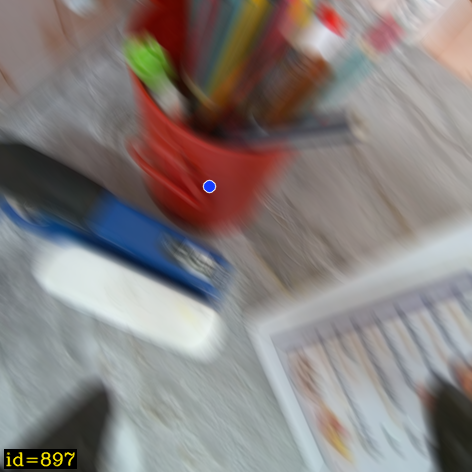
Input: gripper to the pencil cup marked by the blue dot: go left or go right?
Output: Left.
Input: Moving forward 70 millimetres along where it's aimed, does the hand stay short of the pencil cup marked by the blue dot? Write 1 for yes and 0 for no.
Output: 1
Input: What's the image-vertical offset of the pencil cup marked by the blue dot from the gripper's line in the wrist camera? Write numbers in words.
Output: Twenty millimetres up.
